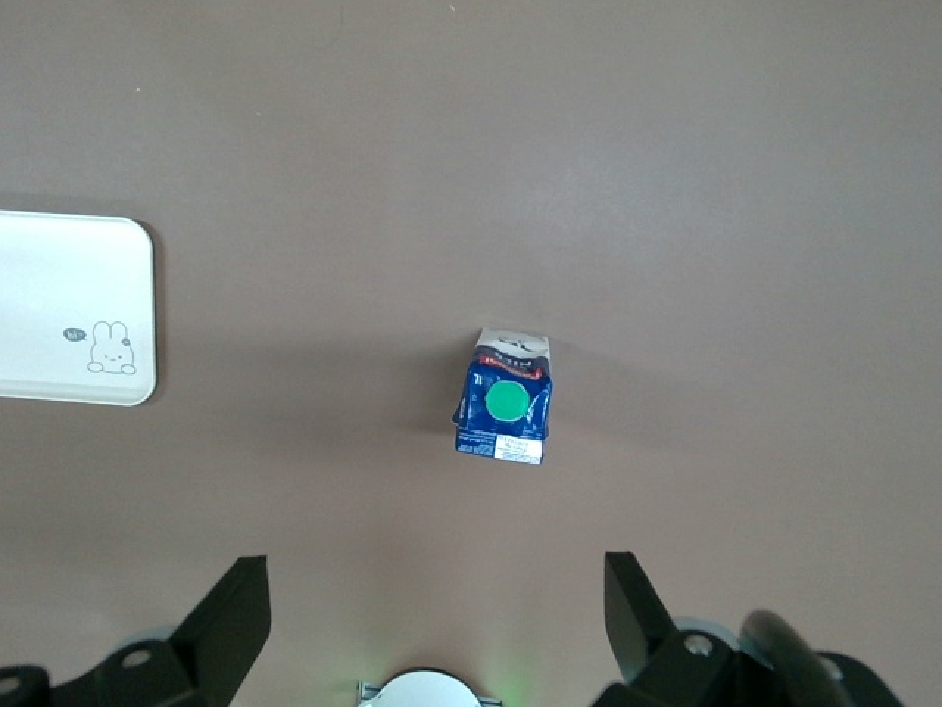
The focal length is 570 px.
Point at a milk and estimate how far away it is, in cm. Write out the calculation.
Pixel: (504, 405)
Opposite edges: (464, 390), (549, 402)
Span in pixels = √((549 − 464)² + (402 − 390)²) = 86 px
Actual span ≈ 7.0 cm
Depth = focal length × actual span / span in pixels = 570 × 7.0 / 86 = 46.4 cm
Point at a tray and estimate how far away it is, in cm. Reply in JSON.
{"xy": [66, 310], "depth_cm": 67.1}
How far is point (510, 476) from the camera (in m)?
0.680
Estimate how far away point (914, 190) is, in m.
0.601
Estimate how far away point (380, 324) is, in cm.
65.8
